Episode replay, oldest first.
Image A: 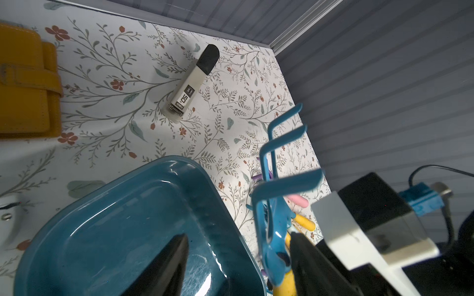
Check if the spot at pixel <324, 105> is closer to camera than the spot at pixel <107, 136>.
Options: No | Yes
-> No
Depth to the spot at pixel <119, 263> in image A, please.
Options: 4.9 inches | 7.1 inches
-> 7.1 inches
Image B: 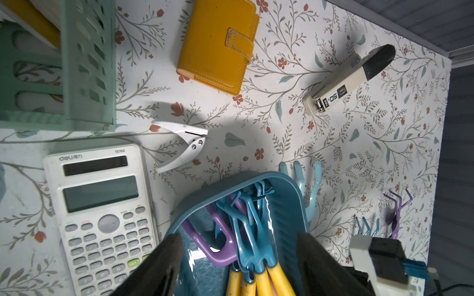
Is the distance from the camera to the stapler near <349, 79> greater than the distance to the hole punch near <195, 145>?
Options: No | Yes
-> Yes
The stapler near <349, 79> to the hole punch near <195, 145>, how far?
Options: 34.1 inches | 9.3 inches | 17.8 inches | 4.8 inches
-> 9.3 inches
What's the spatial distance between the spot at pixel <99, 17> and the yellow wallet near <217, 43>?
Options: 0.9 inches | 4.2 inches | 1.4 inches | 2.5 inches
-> 4.2 inches
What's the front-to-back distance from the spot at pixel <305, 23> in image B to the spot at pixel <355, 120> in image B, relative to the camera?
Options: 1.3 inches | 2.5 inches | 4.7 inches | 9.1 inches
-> 2.5 inches
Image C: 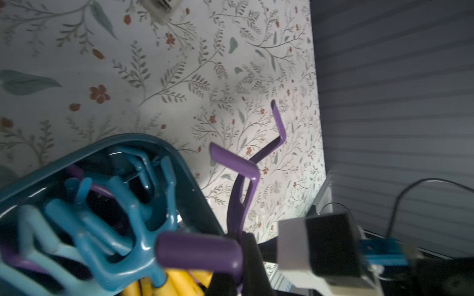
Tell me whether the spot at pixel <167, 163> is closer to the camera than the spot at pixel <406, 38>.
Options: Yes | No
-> Yes
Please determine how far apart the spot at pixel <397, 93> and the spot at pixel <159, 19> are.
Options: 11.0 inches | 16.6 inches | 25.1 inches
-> 25.1 inches
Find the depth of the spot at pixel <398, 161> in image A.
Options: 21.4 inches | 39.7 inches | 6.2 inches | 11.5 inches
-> 21.4 inches
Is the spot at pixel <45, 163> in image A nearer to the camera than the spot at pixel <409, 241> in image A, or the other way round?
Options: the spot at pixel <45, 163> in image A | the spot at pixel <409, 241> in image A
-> the spot at pixel <409, 241> in image A
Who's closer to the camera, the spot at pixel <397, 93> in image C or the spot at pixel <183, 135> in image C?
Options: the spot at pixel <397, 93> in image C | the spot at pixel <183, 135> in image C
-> the spot at pixel <183, 135> in image C
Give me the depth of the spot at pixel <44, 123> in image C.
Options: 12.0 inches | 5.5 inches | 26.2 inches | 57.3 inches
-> 5.5 inches
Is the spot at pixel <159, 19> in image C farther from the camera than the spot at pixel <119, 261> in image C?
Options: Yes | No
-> Yes
